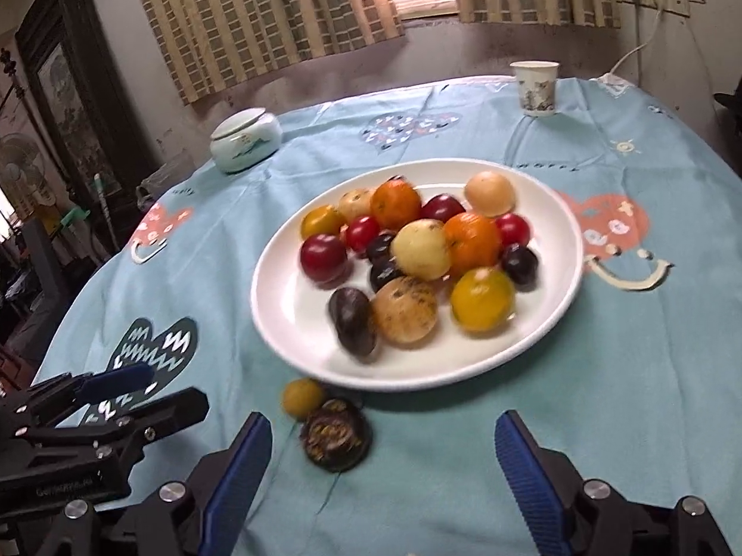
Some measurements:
Input: Compare the depth of the dark fruit at pixel x=521, y=264 and the white plate. Which is farther?
Output: the white plate
Input: Compare the depth of the paper cup and the pale yellow fruit at pixel x=421, y=254; which is closer to the camera?
Output: the pale yellow fruit
Input: How wide is the pale yellow fruit at pixel x=421, y=254 where the fingers would close on it?
Output: 3.4 cm
Input: How distant is the dark fruit at pixel x=521, y=264 from the pale yellow fruit at pixel x=421, y=254?
Output: 7.0 cm
